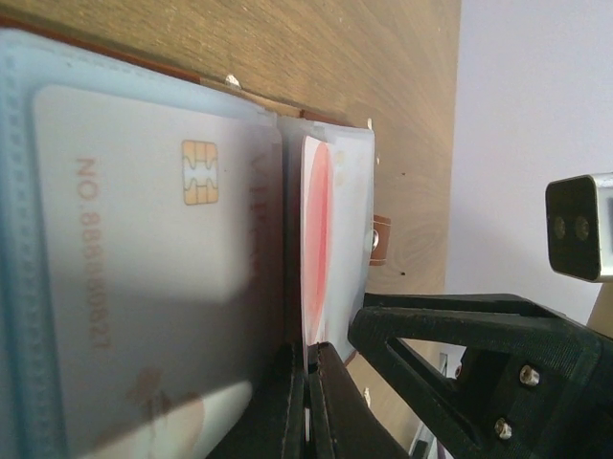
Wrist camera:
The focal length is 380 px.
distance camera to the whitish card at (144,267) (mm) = 64
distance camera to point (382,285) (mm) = 223
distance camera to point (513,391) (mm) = 130
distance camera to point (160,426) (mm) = 71
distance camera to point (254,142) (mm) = 91
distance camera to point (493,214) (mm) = 509
